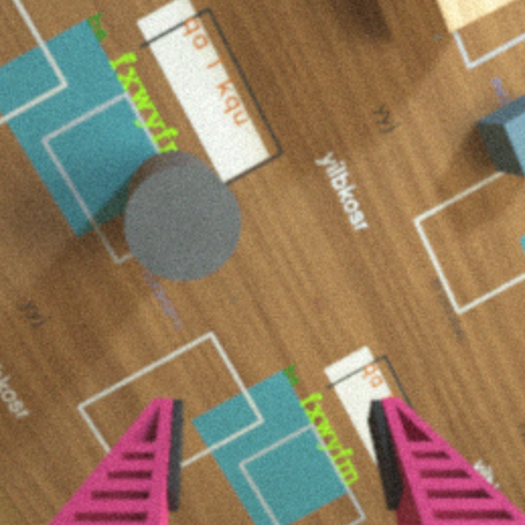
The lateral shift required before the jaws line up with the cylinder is 3 centimetres left.
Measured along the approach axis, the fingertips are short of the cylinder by 15 centimetres.
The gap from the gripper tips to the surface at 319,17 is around 27 centimetres.
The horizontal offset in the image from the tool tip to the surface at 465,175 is 13 centimetres right.
